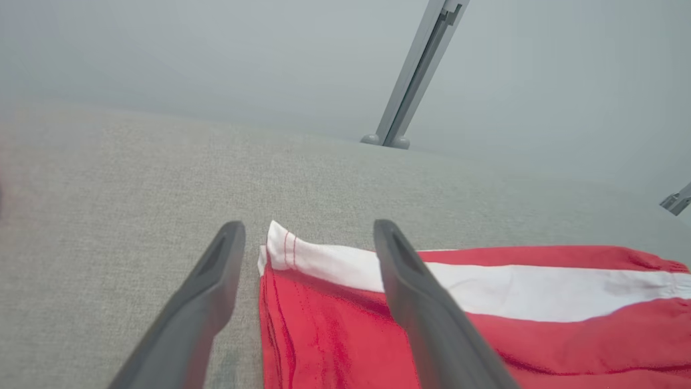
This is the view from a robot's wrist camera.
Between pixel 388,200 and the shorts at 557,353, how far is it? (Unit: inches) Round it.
6
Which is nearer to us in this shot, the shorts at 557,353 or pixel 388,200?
shorts at 557,353
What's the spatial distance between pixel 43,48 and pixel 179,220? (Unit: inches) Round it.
20
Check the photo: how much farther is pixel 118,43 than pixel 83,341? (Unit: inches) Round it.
14
